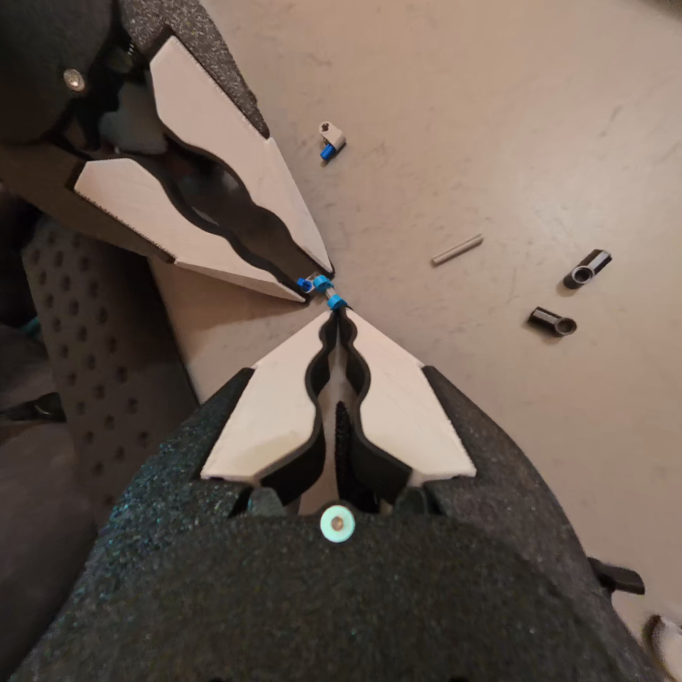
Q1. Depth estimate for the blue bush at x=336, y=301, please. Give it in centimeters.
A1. 15 cm

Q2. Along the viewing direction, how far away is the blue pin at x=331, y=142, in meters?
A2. 0.16 m

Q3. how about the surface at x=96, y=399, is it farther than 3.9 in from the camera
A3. yes

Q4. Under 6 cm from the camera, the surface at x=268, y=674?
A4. yes

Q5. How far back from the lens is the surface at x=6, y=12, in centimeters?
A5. 9 cm

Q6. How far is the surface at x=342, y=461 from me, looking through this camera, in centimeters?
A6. 15 cm

